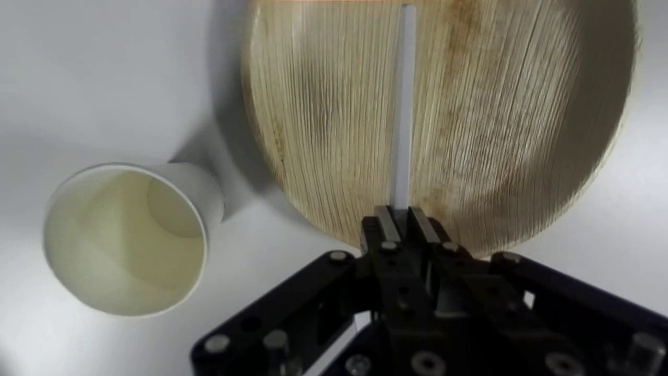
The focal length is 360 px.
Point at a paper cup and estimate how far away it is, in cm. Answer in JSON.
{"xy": [128, 242], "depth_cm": 21.7}
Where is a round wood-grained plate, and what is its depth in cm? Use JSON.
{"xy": [331, 136], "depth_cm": 24.6}
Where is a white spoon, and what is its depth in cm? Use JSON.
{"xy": [405, 109], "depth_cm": 16.7}
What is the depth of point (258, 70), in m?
0.219
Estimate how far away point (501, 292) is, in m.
0.096
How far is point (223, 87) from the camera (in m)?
0.238
